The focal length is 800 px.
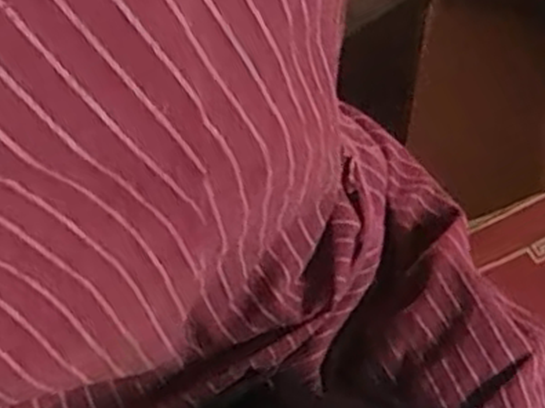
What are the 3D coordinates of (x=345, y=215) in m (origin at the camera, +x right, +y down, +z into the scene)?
(0.037, 0.006, 0.398)

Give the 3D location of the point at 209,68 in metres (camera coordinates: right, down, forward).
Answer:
(-0.015, -0.036, 0.224)

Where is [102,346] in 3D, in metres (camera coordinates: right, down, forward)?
(-0.054, 0.048, 0.290)

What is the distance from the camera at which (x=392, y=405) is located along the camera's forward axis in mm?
424

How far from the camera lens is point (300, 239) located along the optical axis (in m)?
0.390

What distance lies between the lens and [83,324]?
0.275 metres

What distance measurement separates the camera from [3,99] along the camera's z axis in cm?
20.1

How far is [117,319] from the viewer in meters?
0.283

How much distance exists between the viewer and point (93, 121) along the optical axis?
0.699 ft

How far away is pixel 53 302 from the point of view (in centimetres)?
26.0

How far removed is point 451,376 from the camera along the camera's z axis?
383mm

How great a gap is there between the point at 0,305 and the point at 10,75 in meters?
0.079

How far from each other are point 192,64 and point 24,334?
0.333 feet

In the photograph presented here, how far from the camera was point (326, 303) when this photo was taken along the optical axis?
0.382 meters
